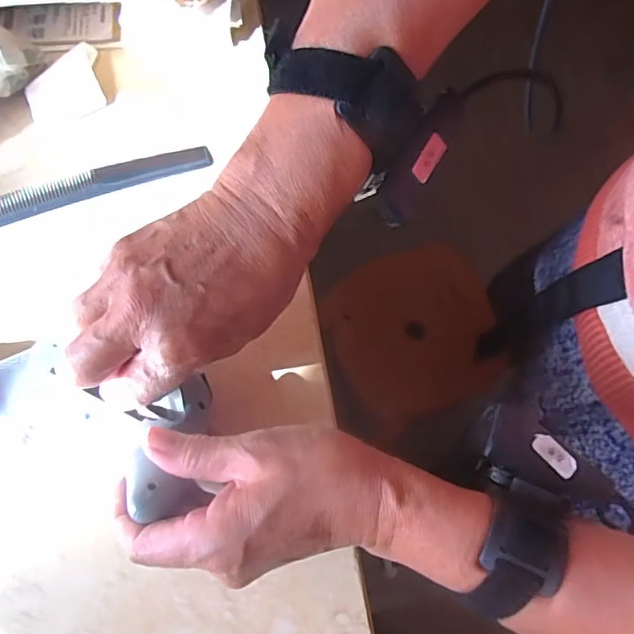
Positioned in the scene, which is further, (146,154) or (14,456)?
(146,154)

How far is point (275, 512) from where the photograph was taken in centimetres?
24.9

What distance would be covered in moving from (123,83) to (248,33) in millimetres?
106

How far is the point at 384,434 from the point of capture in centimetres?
87.8

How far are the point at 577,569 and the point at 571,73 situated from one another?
1617 mm

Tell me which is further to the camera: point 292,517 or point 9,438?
point 9,438

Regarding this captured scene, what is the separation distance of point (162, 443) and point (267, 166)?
0.146 meters

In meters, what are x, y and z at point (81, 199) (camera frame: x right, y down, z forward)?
(-0.169, -0.084, 0.393)

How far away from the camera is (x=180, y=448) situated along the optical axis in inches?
10.85

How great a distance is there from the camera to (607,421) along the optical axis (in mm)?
431

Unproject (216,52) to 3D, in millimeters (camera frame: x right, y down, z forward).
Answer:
(-80, -209, 443)

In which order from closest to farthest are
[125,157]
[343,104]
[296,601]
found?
[343,104] → [296,601] → [125,157]

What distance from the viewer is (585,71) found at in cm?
154.7

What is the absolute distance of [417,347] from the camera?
36.98 inches

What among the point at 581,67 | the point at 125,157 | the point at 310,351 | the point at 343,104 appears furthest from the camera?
the point at 581,67

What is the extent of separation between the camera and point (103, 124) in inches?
16.36

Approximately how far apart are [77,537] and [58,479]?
0.121 ft

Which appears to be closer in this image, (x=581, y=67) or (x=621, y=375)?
(x=621, y=375)

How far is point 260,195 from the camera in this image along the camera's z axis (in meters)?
0.258

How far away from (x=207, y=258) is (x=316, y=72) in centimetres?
9.5

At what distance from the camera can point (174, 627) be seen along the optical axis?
30.9 cm

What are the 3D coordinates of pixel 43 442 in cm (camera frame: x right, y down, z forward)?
(-16.9, 7.7, 33.4)

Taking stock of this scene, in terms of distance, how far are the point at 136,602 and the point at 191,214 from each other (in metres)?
0.226
